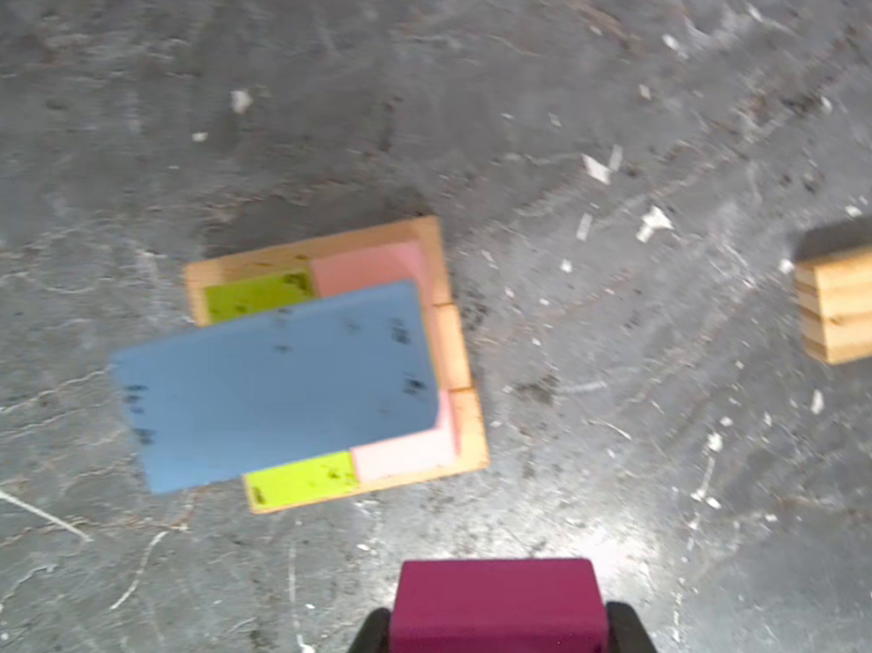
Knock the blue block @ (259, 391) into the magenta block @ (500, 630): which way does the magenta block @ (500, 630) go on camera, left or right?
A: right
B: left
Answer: A
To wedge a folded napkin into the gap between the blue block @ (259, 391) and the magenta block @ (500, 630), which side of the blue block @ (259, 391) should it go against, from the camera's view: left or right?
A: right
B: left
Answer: A
